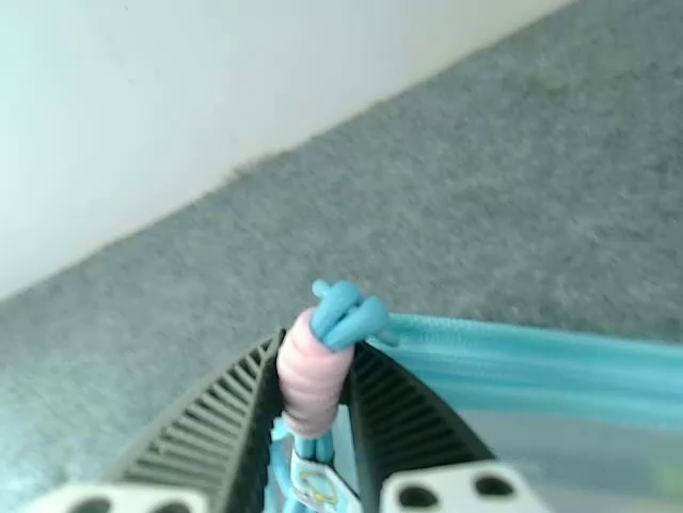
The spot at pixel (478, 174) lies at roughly 36.6 centimetres from the camera.
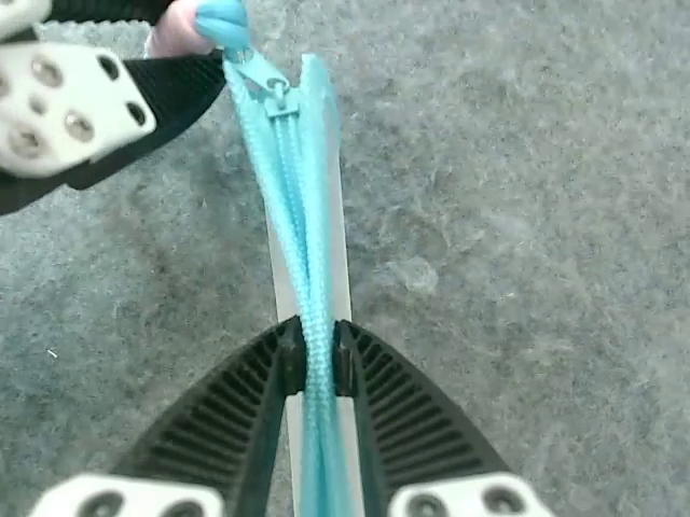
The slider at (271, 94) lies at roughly 14.0 centimetres from the camera.
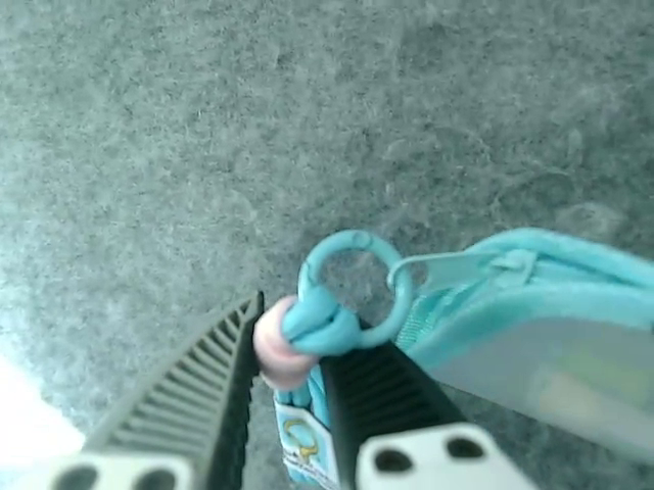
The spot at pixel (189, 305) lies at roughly 18.6 centimetres from the camera.
